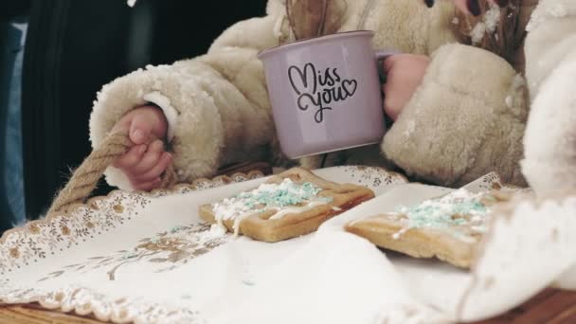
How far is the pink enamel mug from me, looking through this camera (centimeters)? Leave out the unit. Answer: 69.6
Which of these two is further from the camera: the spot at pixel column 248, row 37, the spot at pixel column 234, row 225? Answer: spot at pixel column 248, row 37
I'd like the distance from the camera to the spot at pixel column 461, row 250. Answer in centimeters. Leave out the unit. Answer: 49.4
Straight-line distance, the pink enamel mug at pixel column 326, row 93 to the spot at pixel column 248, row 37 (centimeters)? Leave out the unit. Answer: 22.1
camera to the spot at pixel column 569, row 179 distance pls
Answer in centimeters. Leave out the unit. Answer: 53.6
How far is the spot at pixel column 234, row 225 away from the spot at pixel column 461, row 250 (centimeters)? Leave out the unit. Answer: 17.5
